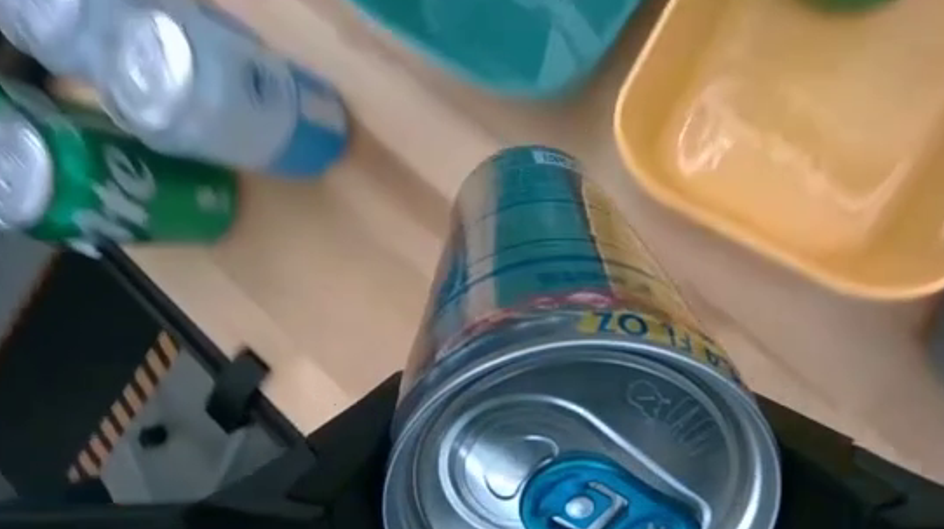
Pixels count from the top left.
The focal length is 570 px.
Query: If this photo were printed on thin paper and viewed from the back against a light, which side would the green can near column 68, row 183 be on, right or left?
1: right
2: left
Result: 1: right
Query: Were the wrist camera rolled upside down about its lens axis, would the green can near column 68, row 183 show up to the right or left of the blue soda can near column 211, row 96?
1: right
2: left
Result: 1: right
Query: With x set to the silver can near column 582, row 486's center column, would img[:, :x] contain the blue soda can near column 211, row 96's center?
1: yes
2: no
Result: 1: yes
